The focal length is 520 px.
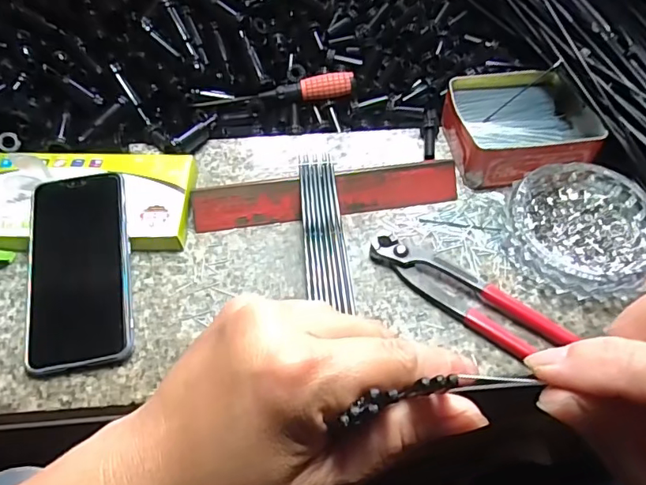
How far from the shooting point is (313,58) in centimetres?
54.0

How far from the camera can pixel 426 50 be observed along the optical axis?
0.535 metres

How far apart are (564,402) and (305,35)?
492 mm

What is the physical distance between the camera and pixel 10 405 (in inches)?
14.21

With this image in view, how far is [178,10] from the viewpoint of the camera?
1.739 ft

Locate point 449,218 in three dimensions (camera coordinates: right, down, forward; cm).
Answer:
(11.1, -2.1, 45.4)

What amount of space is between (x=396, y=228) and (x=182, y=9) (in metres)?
0.322

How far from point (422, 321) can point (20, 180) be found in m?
0.351

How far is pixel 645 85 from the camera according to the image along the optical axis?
17.22 inches

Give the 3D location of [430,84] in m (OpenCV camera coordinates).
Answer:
(0.109, -0.160, 0.526)

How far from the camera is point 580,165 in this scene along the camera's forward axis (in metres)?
0.456

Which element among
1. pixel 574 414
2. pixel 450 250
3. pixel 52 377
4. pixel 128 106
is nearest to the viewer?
pixel 574 414

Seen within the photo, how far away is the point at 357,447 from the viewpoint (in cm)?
16.4

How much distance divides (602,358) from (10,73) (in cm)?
54.8

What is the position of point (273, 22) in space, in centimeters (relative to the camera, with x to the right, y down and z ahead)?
(-5.2, -23.3, 54.7)

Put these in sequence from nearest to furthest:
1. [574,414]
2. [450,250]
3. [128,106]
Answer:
[574,414] → [450,250] → [128,106]

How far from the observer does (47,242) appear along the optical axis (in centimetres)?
40.9

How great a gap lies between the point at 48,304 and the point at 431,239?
0.308 metres

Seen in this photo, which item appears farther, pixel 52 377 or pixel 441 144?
pixel 441 144

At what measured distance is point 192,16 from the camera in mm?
539

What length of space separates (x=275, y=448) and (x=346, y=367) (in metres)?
0.031

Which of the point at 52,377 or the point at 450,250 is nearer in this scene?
the point at 52,377

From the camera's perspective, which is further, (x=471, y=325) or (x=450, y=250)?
(x=450, y=250)
